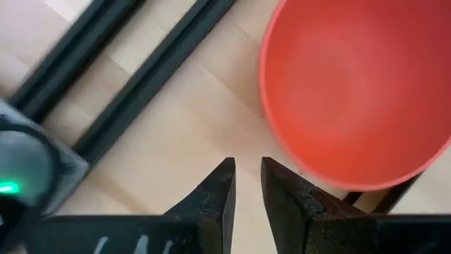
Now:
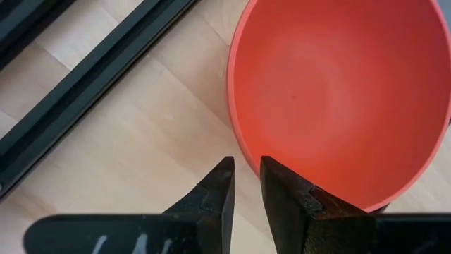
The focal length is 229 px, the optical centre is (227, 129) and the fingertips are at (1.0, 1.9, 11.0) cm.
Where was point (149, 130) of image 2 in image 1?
[193, 123]
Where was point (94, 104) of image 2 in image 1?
[147, 103]
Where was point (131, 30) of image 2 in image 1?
[177, 39]
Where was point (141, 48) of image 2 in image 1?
[186, 52]
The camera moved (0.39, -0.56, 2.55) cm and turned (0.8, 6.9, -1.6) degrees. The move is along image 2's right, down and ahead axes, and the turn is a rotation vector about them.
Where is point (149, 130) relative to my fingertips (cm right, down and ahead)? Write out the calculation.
Same point in image 1: (193, 123)
Lens distortion: small, but the point shifts too little to triangulate reliably
Depth ≈ 16.4 cm
Right of the camera = (x − centre x) × depth / focal length = (149 − 227) × 16.4 / 229 = -5.6 cm
Down from the camera = (y − centre y) × depth / focal length = (130 − 129) × 16.4 / 229 = 0.1 cm
From the fingertips = (right, down, depth) − fingertips = (-5.6, 0.1, 16.4) − (1.0, 1.9, 11.0) = (-6.6, -1.8, 5.4) cm
Between the fingers? no
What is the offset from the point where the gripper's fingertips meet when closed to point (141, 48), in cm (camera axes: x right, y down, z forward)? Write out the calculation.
Same point in image 1: (186, 52)
Lens distortion: small
Without the rotation = (186, 52) rotated by (-0.8, -6.9, 1.6) degrees = (159, 52)
Parallax in x = 159 − 141 = 18 px
Pixels from centre = 159 − 227 = -68 px
Depth = (focal length × move right − pixels from centre × move ahead) / parallax = (229 × 0.39 − (-68) × 2.55) / 18 = (89.31 − (-173.4)) / 18 = 262.71 / 18 = 14.6 cm
Right of the camera = (x − centre x) × depth / focal length = (141 − 227) × 14.6 / 229 = -5.5 cm
Down from the camera = (y − centre y) × depth / focal length = (48 − 129) × 14.6 / 229 = -5.2 cm
From the fingertips = (right, down, depth) − fingertips = (-5.5, -5.2, 14.6) − (1.0, 1.9, 11.0) = (-6.5, -7.1, 3.6) cm
Between the fingers? no
